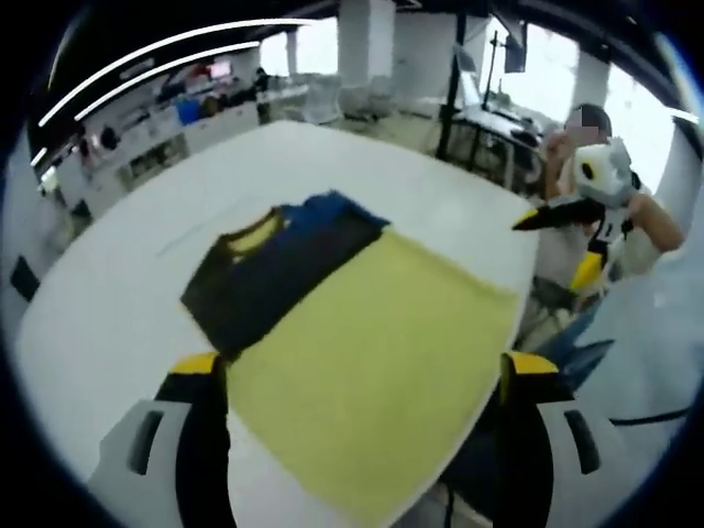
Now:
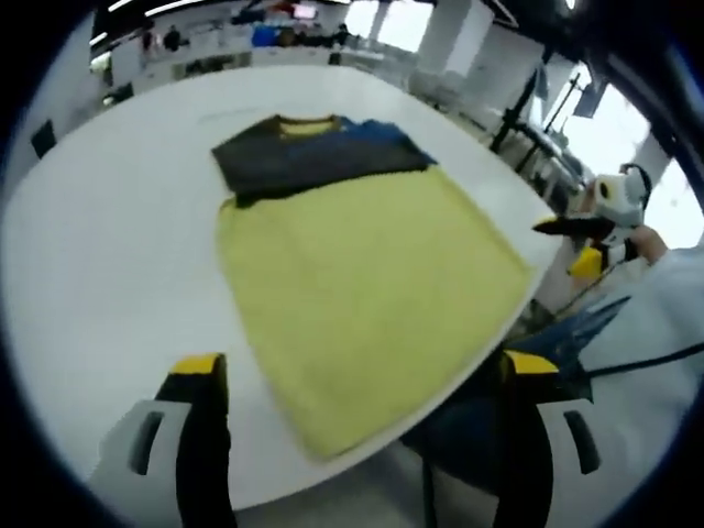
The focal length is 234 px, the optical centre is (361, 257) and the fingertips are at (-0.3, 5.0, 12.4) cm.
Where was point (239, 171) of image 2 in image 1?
[213, 322]
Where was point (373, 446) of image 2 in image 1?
[407, 503]
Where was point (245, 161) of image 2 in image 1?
[214, 305]
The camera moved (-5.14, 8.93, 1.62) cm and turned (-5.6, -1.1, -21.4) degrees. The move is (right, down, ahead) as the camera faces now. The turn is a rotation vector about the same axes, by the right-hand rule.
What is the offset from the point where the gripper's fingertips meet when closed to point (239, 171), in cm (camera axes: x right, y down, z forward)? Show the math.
Match in image 1: (213, 322)
Lens distortion: too large to triangulate
Depth ≈ 24.4 cm
Right of the camera ≈ -15.0 cm
Down from the camera ≈ -10.6 cm
From the fingertips = (right, down, depth) − fingertips = (-15.0, -10.6, 24.4) − (-0.3, 5.0, 12.4) = (-14.7, -15.6, 12.0) cm
Between the fingers? no
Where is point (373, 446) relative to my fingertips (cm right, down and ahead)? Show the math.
Match in image 1: (407, 503)
Lens distortion: too large to triangulate
Depth ≈ 13.0 cm
Right of the camera ≈ 0.9 cm
Down from the camera ≈ 13.8 cm
From the fingertips = (right, down, depth) − fingertips = (0.9, 13.8, 13.0) − (-0.3, 5.0, 12.4) = (1.2, 8.8, 0.6) cm
Between the fingers? no
